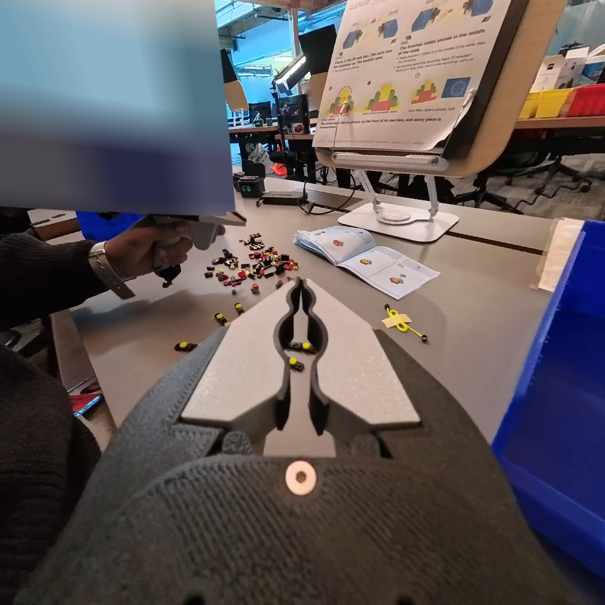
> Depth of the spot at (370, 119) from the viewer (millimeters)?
About 448mm.
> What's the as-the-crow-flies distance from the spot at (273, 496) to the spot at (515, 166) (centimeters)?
I get 251.4cm.
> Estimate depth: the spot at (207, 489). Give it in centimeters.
About 4.8cm from the camera.
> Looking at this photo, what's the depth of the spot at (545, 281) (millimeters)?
Roughly 354mm.
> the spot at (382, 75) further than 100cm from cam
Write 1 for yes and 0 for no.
0
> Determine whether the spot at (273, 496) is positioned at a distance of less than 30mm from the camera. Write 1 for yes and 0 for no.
0
